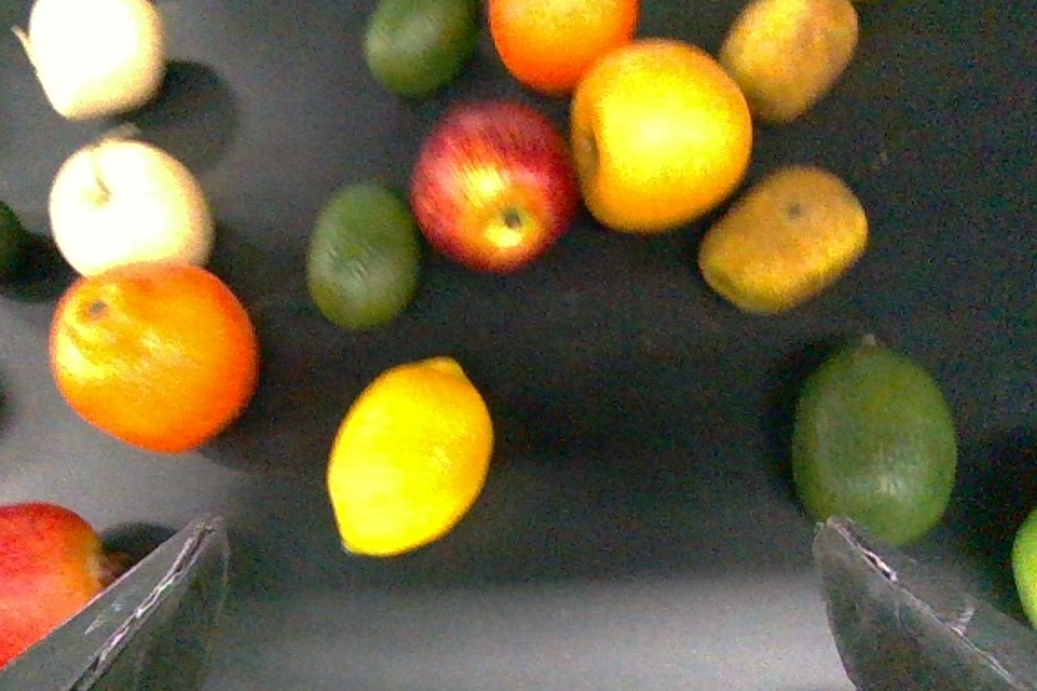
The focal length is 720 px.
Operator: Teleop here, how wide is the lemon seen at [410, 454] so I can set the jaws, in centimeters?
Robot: 7.4cm
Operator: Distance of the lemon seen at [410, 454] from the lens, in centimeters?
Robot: 29.9cm
